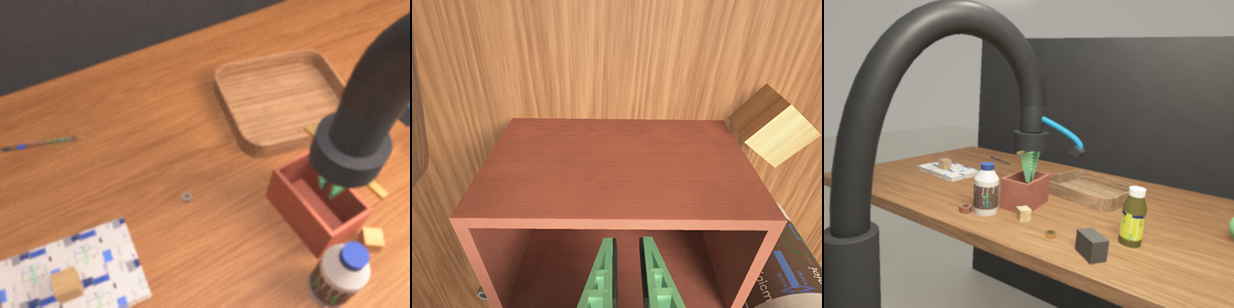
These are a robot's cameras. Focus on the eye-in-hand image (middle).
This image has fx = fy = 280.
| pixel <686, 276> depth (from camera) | 15.5 cm. |
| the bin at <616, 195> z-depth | 10.9 cm. |
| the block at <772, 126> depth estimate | 13.4 cm. |
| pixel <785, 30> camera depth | 13.3 cm. |
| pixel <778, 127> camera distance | 13.4 cm. |
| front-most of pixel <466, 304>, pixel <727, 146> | Pixel <727, 146>. |
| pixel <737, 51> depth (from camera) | 13.9 cm. |
